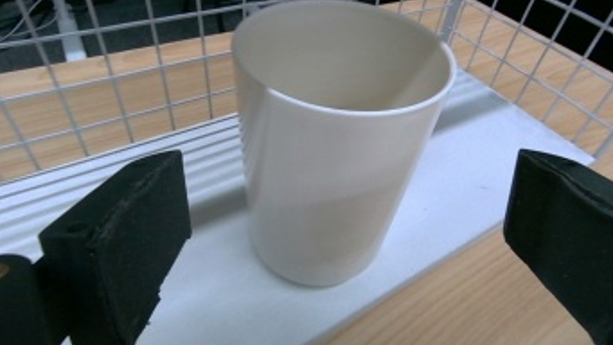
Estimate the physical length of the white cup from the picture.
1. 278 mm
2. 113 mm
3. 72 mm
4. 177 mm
2
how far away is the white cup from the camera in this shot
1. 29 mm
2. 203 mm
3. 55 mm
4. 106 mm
4
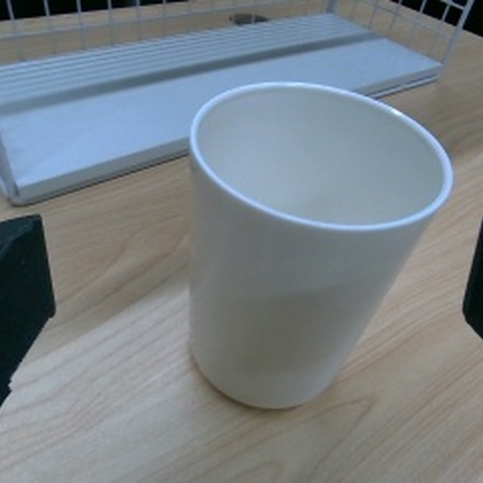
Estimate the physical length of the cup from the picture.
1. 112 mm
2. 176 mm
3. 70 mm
1
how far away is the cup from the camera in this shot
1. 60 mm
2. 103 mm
2
